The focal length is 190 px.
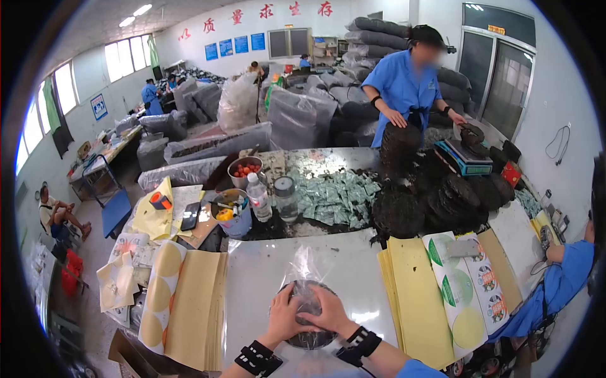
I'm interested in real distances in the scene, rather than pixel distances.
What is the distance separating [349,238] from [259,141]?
2.334 ft

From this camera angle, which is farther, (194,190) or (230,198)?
(194,190)

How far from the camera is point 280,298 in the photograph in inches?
17.32

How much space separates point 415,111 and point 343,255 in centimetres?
96.9

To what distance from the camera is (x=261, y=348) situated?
332 millimetres

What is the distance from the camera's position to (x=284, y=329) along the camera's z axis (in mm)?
373

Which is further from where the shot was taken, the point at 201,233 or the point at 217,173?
the point at 217,173

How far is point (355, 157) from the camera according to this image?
103.9 centimetres

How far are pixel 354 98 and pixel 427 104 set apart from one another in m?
0.842

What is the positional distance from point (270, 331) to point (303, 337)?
0.094 m

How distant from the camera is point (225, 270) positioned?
1.877ft

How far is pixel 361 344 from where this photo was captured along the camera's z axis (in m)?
0.351

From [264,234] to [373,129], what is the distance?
1447 mm

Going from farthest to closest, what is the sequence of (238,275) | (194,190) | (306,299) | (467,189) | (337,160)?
(337,160), (194,190), (467,189), (238,275), (306,299)

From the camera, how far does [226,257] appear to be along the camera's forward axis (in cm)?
60.1

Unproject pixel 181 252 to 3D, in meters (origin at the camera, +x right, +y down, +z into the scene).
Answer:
(-0.454, 0.184, 0.549)

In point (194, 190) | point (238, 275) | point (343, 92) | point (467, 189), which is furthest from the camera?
point (343, 92)

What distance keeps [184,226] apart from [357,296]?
0.703m

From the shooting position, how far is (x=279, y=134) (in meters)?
1.795

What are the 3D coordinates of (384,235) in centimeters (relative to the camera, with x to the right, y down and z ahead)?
(26.6, 12.8, 66.9)

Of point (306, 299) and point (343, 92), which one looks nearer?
point (306, 299)

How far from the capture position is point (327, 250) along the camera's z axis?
0.649m

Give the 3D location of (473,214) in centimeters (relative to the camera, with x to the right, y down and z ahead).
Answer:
(68.7, 6.0, 61.1)
